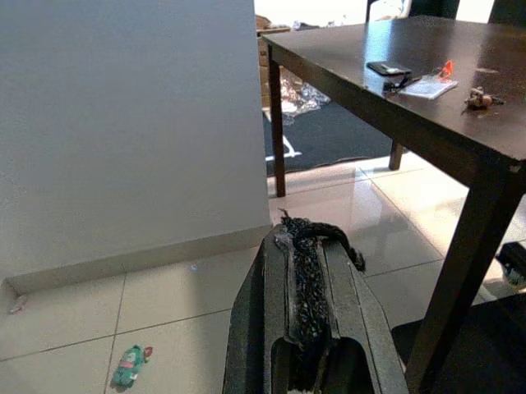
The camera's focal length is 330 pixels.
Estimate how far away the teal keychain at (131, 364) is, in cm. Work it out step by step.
True size ≈ 6.1 cm
Opposite edges: (120, 359), (140, 369)
Apparent size = √((140 − 120)² + (369 − 359)²) = 22 px
Distance from the camera = focal length × true size ÷ apparent size = 330 × 6.1 ÷ 22 = 91.5 cm
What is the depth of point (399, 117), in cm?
52.5
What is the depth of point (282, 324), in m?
0.070
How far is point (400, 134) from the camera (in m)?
0.528
